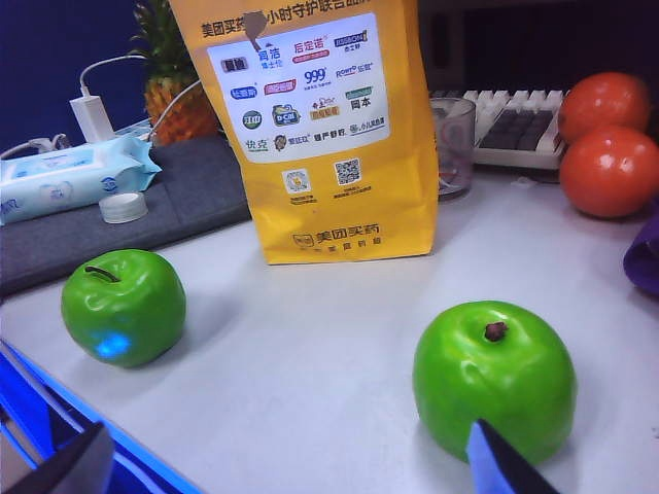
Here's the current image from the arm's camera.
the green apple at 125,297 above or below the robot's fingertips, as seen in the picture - above
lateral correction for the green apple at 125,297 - left
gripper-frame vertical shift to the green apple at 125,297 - down: 11.0 centimeters
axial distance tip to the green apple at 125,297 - 18.1 centimeters
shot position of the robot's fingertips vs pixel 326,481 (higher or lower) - higher
